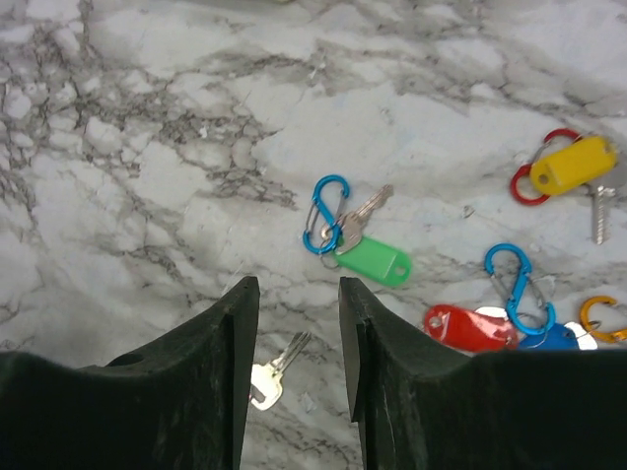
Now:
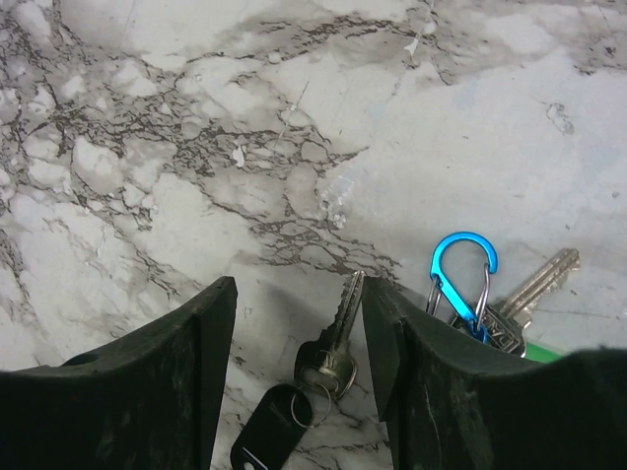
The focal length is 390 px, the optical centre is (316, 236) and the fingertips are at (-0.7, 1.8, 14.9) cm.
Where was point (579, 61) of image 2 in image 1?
[397, 87]
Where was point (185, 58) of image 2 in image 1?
[174, 71]
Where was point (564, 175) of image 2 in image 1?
[387, 146]
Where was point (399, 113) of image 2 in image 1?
[302, 111]
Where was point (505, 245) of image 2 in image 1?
[355, 183]
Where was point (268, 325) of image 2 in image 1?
[213, 235]
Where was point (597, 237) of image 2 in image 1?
[402, 179]
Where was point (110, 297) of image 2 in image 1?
[103, 222]
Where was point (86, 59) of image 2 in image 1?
[104, 67]
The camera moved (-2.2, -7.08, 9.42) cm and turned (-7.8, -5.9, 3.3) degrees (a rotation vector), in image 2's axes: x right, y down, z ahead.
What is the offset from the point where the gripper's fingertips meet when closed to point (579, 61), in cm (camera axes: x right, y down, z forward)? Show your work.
Match in image 1: (397, 87)
Lens distortion: small
With the camera's turn undone = (397, 87) rotated by (7.8, 5.9, -3.3) degrees = (436, 11)
Shift in x = 436 − 579 = -143 px
Pixels from centre = 436 − 316 = 120 px
Depth = (focal length × move right − pixels from centre × move ahead) / shift = (390 × (-2.2) − 120 × 9.42) / (-143) = (-858 − 1130.4) / (-143) = -1988.4 / (-143) = 13.9 cm
Right of the camera = (x − centre x) × depth / focal length = (579 − 316) × 13.9 / 390 = 9.4 cm
Down from the camera = (y − centre y) × depth / focal length = (61 − 236) × 13.9 / 390 = -6.2 cm
From the fingertips = (right, down, depth) − fingertips = (9.4, -6.2, 13.9) − (-0.7, 1.8, 14.9) = (10.1, -8.0, -1.0) cm
Is that point where the fingertips would close? no
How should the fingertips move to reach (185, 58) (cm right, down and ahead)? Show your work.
Match in image 1: (174, 71)
Lens distortion: small
With the camera's turn undone = (174, 71) rotated by (7.8, 5.9, -3.3) degrees = (199, 19)
Shift in y = 19 − 58 = -39 px
Pixels from centre = 19 − 236 = -217 px
Depth = (focal length × move down − pixels from centre × move ahead) / shift = (390 × (-7.08) − (-217) × 9.42) / (-39) = (-2761.2 − (-2044.14)) / (-39) = -717.06 / (-39) = 18.4 cm
Right of the camera = (x − centre x) × depth / focal length = (185 − 316) × 18.4 / 390 = -6.2 cm
Down from the camera = (y − centre y) × depth / focal length = (58 − 236) × 18.4 / 390 = -8.4 cm
From the fingertips = (right, down, depth) − fingertips = (-6.2, -8.4, 18.4) − (-0.7, 1.8, 14.9) = (-5.5, -10.2, 3.5) cm
Is that point where the fingertips would close? no
